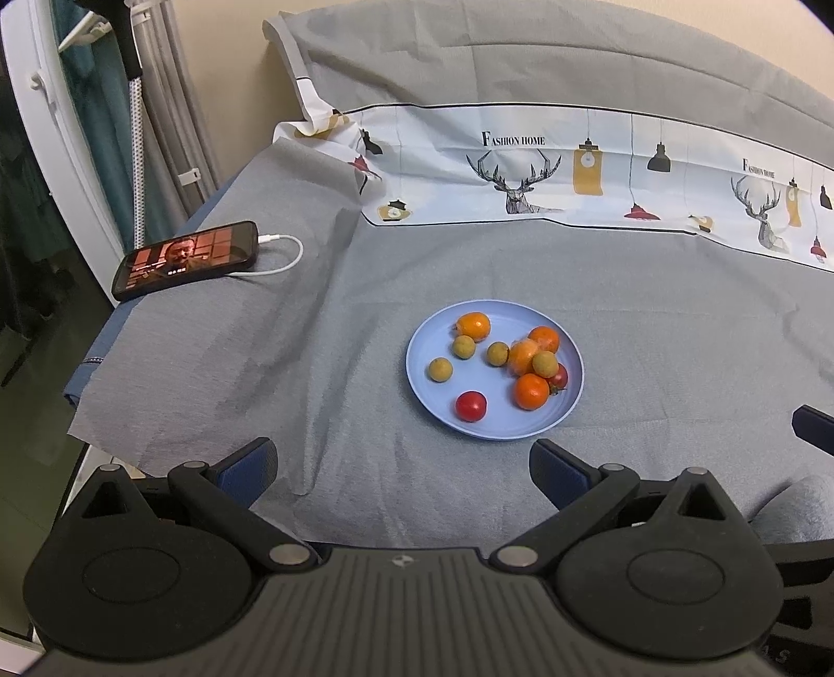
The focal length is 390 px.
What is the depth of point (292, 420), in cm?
37.7
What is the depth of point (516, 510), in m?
0.328
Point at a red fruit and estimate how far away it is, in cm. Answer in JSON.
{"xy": [470, 408], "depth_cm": 37.8}
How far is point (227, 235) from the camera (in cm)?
36.2
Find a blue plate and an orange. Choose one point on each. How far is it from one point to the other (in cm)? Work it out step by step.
Blue plate: at (505, 422), depth ~ 38.5 cm
Orange: at (531, 391), depth ~ 38.2 cm
Offset in the image plane ~ 4.1 cm
Depth offset = 38.5 - 38.2 = 0.3 cm
Total distance = sqrt(offset in the image plane**2 + depth offset**2) = sqrt(4.1**2 + 0.3**2) = 4.1 cm
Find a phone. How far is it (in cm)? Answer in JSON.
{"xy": [212, 252], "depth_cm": 34.3}
